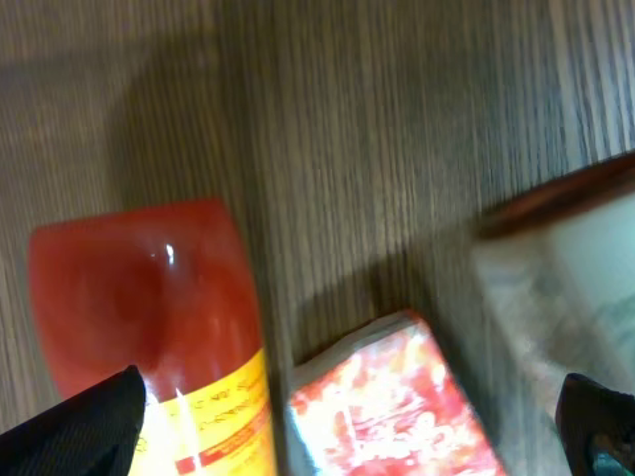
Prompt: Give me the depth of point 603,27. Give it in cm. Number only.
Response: 14.1

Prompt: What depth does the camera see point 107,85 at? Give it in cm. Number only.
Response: 16.9

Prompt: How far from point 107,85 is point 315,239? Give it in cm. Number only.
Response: 9.9

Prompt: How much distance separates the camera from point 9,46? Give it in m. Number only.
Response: 0.174

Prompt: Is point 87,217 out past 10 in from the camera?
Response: no

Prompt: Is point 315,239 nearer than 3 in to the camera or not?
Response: no

